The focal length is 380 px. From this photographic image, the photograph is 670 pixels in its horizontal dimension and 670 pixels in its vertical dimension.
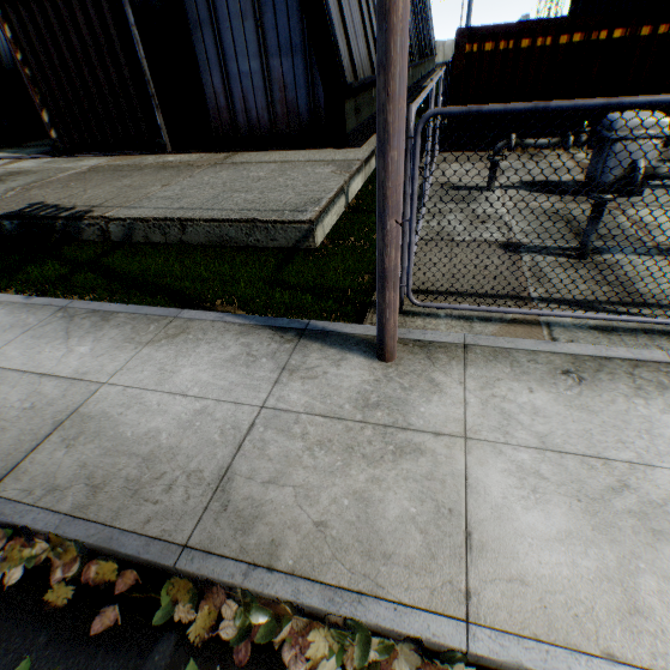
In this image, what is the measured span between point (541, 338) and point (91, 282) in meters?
6.71

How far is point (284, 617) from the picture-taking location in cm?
232

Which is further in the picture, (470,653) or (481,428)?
(481,428)

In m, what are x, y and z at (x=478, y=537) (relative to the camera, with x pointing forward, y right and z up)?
(2.51, 0.95, -1.34)

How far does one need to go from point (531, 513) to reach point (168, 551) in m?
2.50

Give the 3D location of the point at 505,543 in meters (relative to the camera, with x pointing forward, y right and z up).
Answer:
(2.47, 1.10, -1.36)

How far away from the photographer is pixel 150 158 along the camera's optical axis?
40.4 ft

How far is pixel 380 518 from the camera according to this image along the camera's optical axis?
8.73 ft

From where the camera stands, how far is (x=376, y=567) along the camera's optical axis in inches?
94.3

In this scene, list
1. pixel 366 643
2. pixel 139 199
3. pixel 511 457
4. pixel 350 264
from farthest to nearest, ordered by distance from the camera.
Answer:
pixel 139 199 > pixel 350 264 > pixel 511 457 > pixel 366 643

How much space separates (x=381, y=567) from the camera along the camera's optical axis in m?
2.39

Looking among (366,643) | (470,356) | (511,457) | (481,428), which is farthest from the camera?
(470,356)

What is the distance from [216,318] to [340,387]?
2167 millimetres

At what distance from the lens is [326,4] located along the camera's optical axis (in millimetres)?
9515

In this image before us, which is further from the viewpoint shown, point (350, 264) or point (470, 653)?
point (350, 264)

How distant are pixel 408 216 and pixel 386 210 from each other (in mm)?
1156

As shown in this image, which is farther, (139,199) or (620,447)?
(139,199)

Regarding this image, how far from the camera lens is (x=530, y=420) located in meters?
3.30

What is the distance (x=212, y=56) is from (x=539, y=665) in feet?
46.0

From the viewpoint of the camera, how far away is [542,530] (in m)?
2.52

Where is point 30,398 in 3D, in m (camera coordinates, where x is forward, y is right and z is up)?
(3.95, -3.19, -0.67)

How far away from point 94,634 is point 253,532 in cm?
112

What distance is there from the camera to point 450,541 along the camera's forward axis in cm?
250
